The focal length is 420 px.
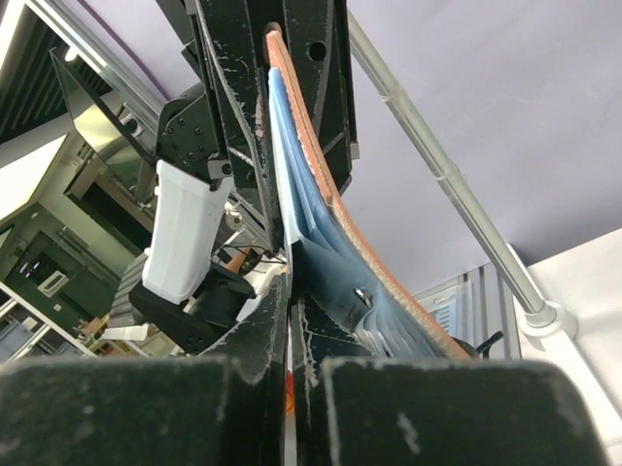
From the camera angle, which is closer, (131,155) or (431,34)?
(431,34)

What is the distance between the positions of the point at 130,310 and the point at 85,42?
0.44 m

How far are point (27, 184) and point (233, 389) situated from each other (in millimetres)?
5261

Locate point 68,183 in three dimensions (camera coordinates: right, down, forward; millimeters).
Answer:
(-2715, -560, 4572)

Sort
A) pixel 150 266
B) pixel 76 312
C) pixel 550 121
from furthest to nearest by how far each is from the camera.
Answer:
pixel 76 312 → pixel 550 121 → pixel 150 266

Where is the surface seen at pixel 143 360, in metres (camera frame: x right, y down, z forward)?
(-0.014, 0.011, 0.034)

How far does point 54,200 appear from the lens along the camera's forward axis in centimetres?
451.7

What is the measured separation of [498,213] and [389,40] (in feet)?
1.00

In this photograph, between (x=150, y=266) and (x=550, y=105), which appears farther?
(x=550, y=105)

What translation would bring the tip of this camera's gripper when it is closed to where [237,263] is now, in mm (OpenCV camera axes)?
(-126, 38, 608)

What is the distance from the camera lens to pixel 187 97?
0.968 ft

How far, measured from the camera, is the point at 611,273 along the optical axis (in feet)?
1.74

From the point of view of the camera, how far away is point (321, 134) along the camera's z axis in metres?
0.20

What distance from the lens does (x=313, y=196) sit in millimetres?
99

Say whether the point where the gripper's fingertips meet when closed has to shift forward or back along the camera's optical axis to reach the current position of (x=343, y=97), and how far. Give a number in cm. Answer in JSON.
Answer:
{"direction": "forward", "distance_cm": 4.9}

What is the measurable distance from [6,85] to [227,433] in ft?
13.55

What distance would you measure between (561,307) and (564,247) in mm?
174

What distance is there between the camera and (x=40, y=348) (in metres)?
3.16

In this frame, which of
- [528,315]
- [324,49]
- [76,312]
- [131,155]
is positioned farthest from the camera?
[76,312]

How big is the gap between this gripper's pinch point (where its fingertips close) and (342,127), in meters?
0.09

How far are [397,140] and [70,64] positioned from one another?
470mm

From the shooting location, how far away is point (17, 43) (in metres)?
2.94

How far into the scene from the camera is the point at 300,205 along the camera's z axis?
10.3 cm

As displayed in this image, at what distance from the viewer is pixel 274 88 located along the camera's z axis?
112mm

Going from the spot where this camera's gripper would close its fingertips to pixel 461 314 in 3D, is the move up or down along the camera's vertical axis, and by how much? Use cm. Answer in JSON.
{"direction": "down", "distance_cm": 11.1}

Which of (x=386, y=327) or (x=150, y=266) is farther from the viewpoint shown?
(x=150, y=266)

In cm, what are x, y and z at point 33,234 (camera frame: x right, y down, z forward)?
(-298.6, 1.5, 437.2)
